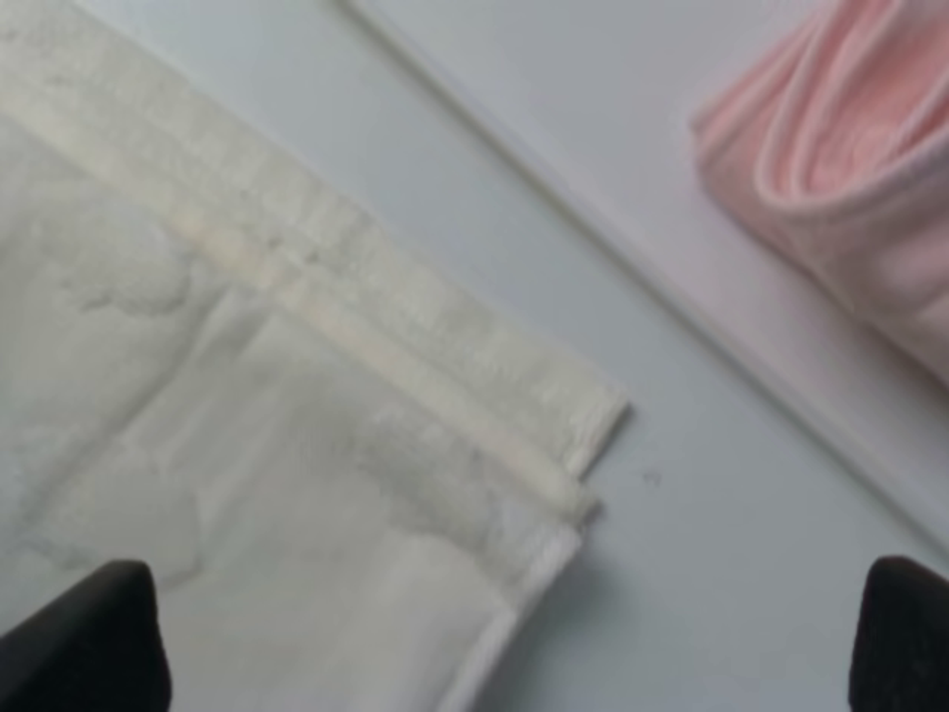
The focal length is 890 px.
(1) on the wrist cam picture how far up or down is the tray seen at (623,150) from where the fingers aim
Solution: Up 3.5 cm.
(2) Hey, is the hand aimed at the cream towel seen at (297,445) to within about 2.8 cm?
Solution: No.
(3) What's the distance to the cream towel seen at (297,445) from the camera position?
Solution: Approximately 22.0 cm.
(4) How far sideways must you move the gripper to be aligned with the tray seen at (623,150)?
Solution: Right 3.6 cm.
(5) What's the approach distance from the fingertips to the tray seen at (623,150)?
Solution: Approximately 14.6 cm.
